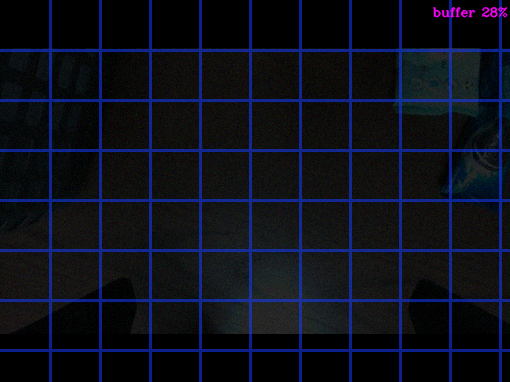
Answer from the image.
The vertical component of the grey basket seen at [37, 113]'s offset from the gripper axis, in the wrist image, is 3.0 cm up.
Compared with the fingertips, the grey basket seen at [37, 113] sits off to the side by 17.8 cm to the left.
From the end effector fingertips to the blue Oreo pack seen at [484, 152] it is 26.2 cm.
